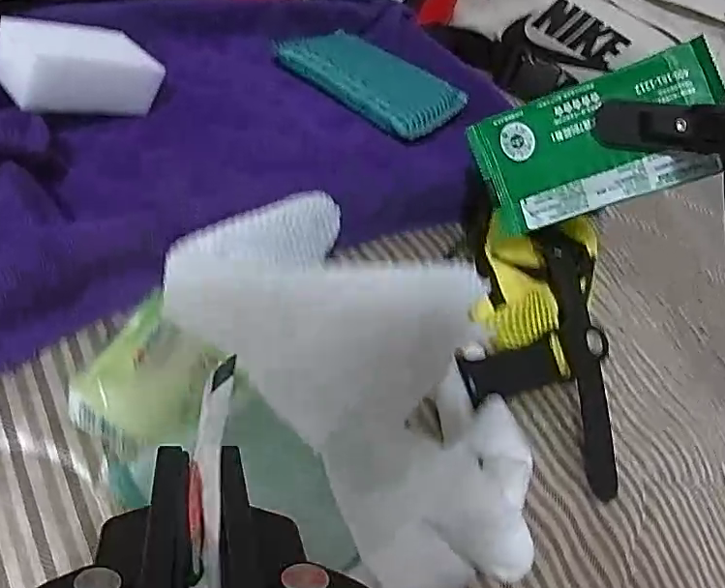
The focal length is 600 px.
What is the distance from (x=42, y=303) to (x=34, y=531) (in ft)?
0.268

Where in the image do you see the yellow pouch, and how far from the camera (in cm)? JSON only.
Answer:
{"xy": [516, 290], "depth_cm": 28.2}

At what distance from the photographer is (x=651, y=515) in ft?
0.821

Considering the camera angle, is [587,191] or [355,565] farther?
[587,191]

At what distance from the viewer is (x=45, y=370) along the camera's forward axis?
0.192 meters

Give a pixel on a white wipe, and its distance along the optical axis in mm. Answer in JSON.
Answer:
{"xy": [327, 319], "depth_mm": 168}

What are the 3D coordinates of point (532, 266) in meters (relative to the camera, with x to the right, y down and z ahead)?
(0.092, -0.015, 0.310)

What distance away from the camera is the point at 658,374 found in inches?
12.80

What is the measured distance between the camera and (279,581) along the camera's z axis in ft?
0.244

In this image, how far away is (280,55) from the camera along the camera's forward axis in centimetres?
37.8

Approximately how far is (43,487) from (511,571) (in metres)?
0.160

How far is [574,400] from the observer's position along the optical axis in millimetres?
282

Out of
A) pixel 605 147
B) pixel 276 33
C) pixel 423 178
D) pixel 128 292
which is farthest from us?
pixel 276 33

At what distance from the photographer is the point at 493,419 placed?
0.200 metres

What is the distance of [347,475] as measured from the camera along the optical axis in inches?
6.80

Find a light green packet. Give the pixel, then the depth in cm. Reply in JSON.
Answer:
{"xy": [143, 377], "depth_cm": 17.9}

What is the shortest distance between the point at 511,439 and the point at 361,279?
77mm

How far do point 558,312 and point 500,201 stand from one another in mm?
64

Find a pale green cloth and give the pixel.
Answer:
[281,473]

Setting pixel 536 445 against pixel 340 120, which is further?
pixel 340 120

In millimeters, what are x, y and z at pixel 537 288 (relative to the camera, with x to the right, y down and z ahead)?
(86, -3, 282)
